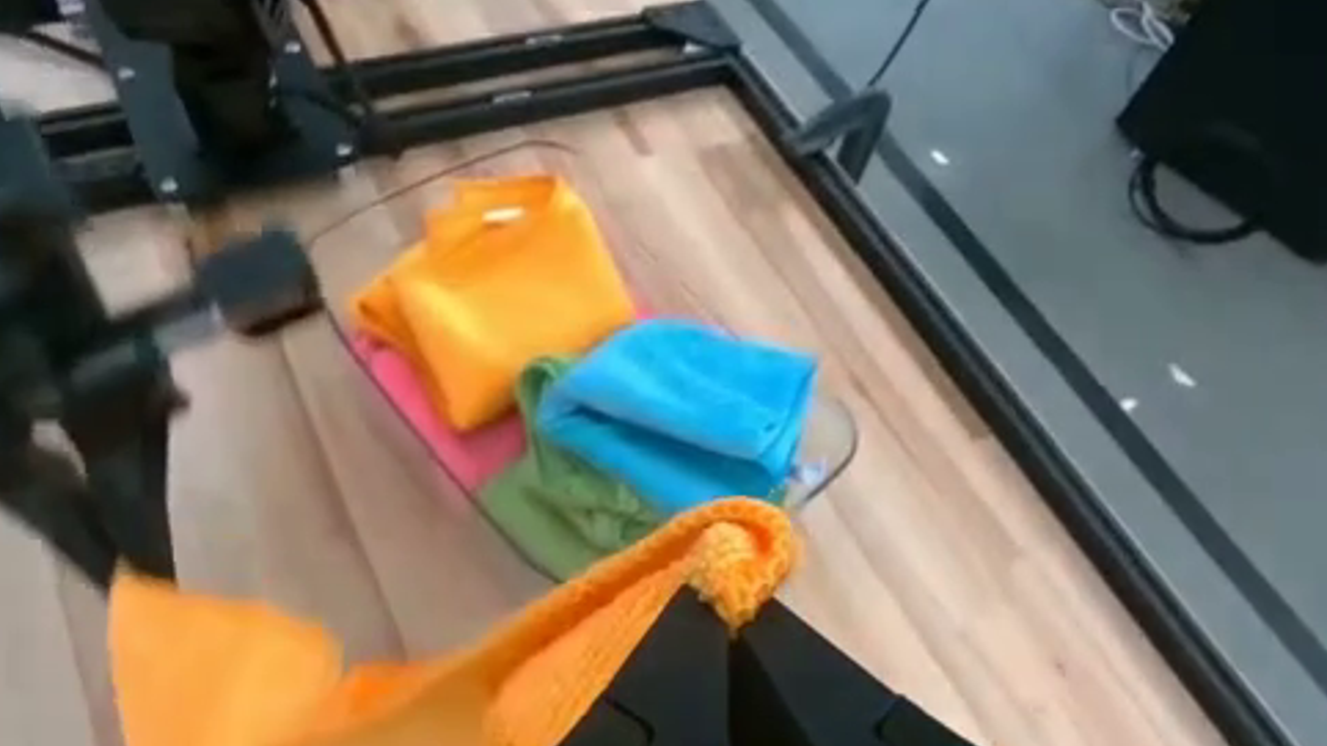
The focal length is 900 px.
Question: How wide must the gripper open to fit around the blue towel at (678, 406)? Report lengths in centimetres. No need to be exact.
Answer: 11 centimetres

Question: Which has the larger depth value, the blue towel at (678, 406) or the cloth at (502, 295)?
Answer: the cloth

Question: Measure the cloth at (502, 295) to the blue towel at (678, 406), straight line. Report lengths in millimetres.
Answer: 122 millimetres

